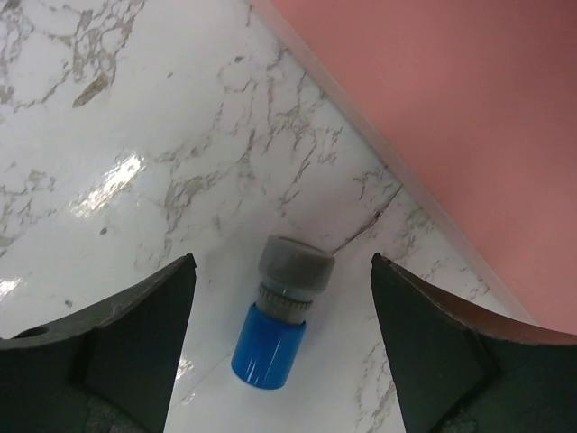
So which is further, the point at (438,405) or the point at (118,225)?
Answer: Farther: the point at (118,225)
So which is further, the point at (370,333) or the point at (462,382)?
Answer: Farther: the point at (370,333)
Tell me the distance from the camera to the point at (179,119).
Answer: Its depth is about 16.6 cm.
please estimate depth for the point at (418,32)
Answer: Depth: 14.9 cm.
does the point at (59,301) sit further than 33 cm away from the lens
True or false?
Answer: False
